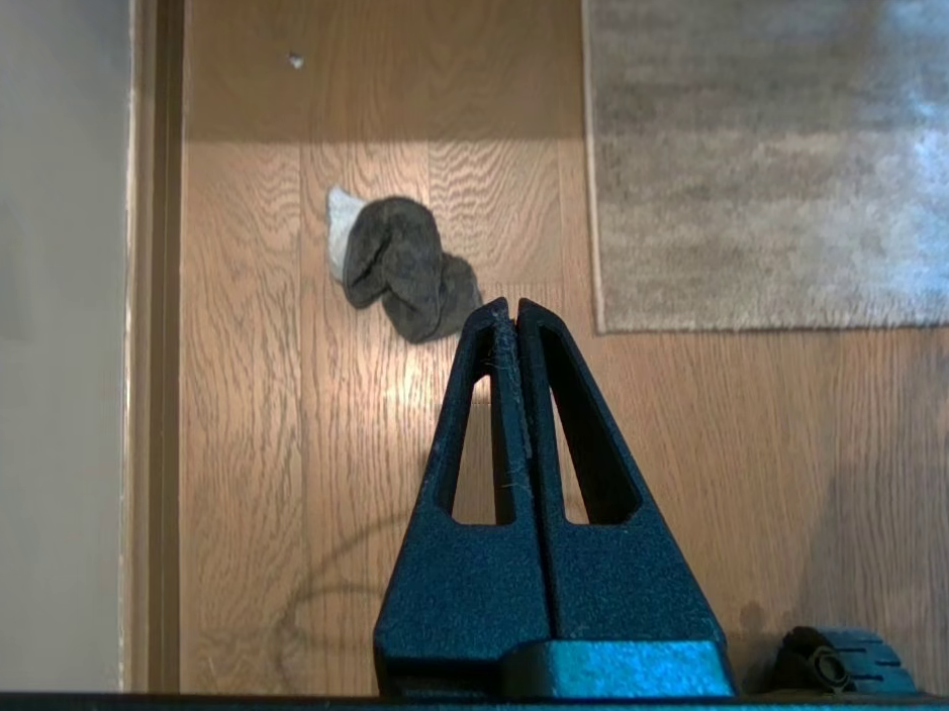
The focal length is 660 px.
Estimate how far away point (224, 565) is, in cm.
61.9
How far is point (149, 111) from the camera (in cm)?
58.9
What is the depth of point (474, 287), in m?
0.64
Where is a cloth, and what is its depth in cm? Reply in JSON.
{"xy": [401, 267], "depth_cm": 56.5}
